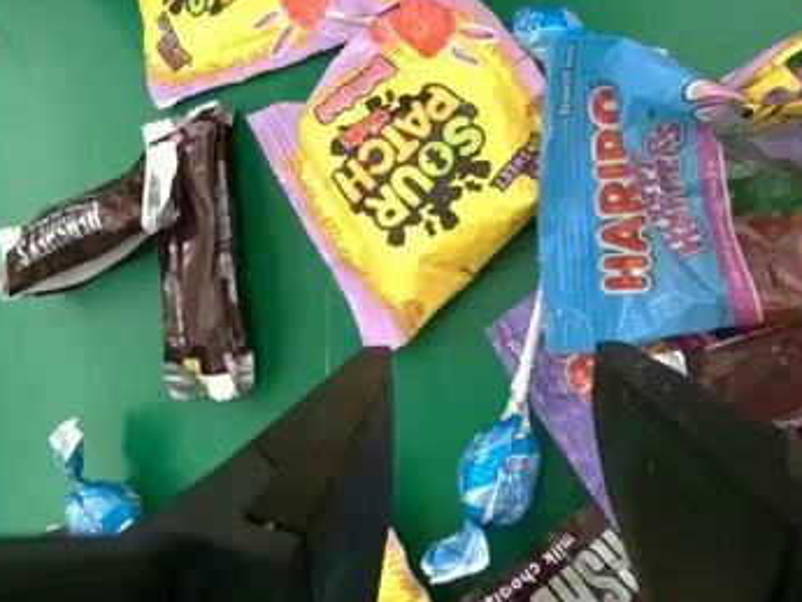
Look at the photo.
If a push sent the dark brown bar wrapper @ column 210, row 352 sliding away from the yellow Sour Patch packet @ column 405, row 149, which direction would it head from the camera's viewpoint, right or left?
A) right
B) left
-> B
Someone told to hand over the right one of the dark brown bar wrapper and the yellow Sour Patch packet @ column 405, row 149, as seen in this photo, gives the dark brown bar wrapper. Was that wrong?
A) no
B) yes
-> B
